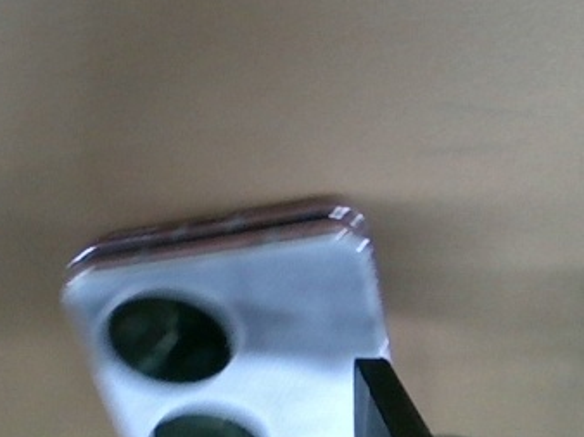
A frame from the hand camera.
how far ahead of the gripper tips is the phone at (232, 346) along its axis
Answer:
Around 0.015 m to go.
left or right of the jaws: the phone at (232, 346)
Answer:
It's right for the phone at (232, 346).
